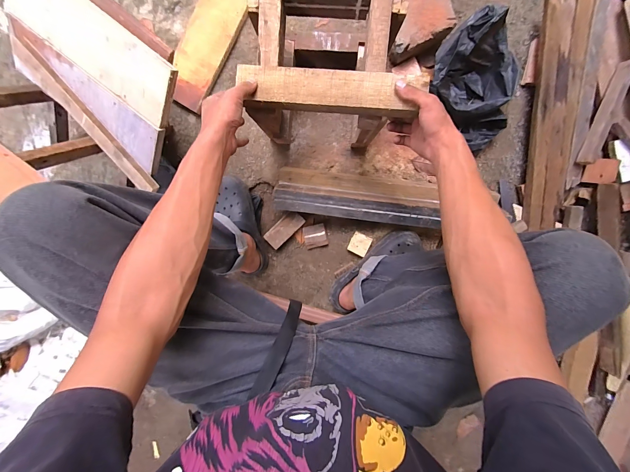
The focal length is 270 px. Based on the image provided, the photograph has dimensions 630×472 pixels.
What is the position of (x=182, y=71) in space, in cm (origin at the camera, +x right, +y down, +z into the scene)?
(-33.7, -41.7, 68.2)

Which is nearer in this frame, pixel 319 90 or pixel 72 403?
pixel 72 403

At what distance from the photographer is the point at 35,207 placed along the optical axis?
0.885 ft

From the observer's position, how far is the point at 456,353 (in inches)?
13.31

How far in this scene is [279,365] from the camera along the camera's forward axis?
0.387 metres

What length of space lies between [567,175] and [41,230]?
97.9cm

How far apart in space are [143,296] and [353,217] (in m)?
0.472

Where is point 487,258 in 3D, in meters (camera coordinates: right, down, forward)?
(0.186, 0.024, 0.291)

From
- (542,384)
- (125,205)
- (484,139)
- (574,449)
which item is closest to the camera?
(574,449)

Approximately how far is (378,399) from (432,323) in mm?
141

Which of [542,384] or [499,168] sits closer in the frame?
[542,384]

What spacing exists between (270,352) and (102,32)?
588mm

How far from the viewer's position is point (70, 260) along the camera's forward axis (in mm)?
274

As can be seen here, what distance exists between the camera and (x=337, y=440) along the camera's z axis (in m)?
0.263

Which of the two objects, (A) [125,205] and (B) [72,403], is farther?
(A) [125,205]

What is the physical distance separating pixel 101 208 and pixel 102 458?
238mm

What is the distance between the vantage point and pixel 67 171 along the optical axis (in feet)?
2.451

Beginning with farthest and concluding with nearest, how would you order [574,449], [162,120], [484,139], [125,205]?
[484,139], [162,120], [125,205], [574,449]

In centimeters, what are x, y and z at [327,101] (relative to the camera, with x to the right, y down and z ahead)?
(2.1, -21.7, 43.4)

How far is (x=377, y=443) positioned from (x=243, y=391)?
20.2 centimetres

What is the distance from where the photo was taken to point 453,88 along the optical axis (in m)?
0.637

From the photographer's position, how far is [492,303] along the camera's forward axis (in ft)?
0.896

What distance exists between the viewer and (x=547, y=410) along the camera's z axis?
204mm
